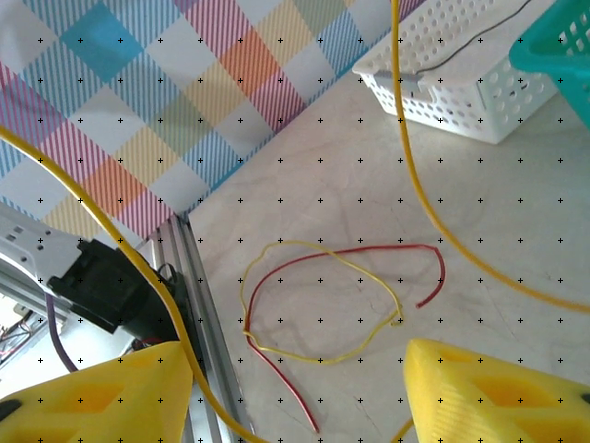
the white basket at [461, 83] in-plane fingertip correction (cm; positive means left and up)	(-14.5, 4.3)
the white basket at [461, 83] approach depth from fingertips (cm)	26.5
